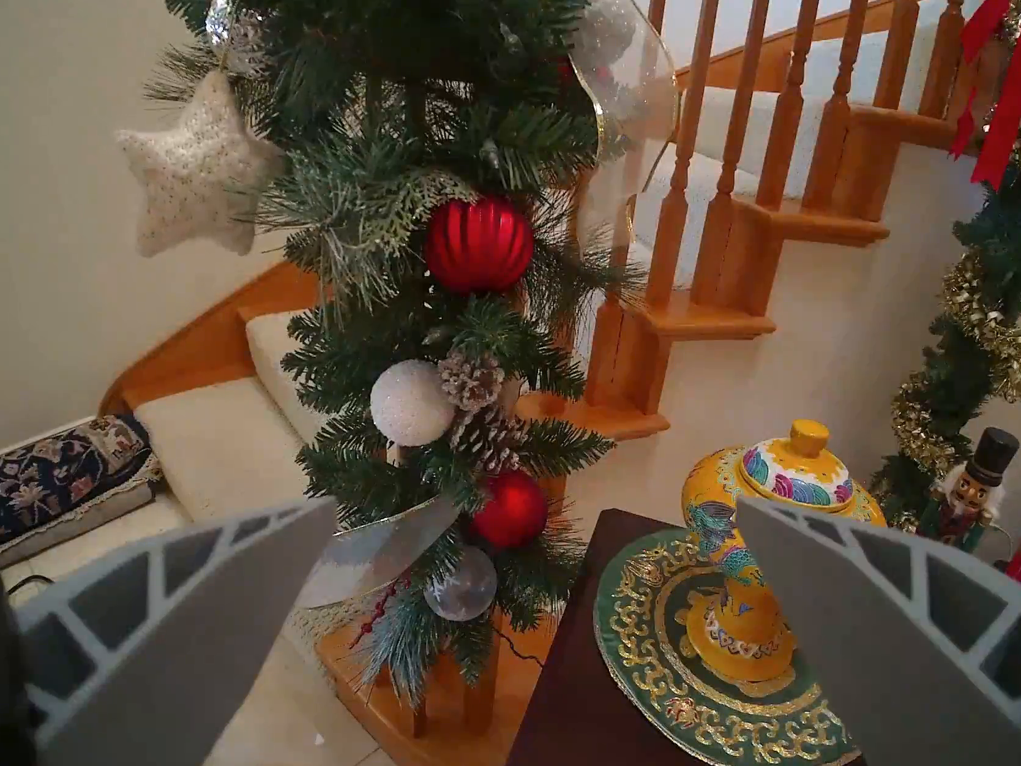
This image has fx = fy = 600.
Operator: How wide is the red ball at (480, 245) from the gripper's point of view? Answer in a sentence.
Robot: The true width of the red ball at (480, 245) is 7.5 cm.
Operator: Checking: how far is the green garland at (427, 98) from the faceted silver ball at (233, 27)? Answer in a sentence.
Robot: The distance of the green garland from the faceted silver ball at (233, 27) is about 15.6 cm.
